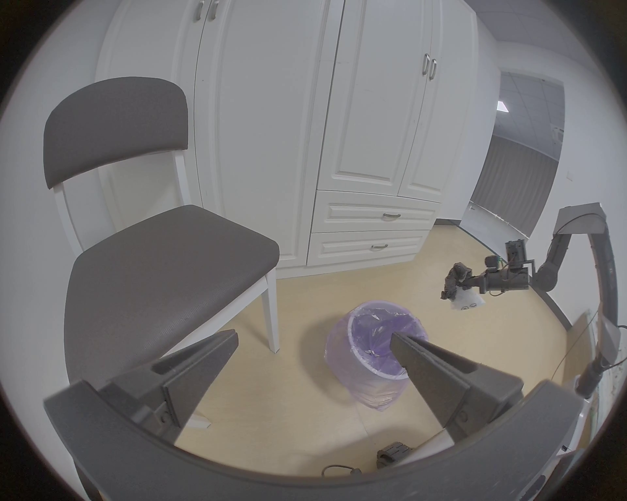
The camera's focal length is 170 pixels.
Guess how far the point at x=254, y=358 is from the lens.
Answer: Close to 0.499 m.
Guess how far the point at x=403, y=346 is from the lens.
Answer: Close to 0.074 m.
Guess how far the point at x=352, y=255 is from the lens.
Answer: Close to 0.865 m.
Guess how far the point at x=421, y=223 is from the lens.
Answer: Close to 0.883 m.
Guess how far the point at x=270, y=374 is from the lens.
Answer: Close to 0.463 m.
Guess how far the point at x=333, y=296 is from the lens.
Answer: Close to 0.781 m.
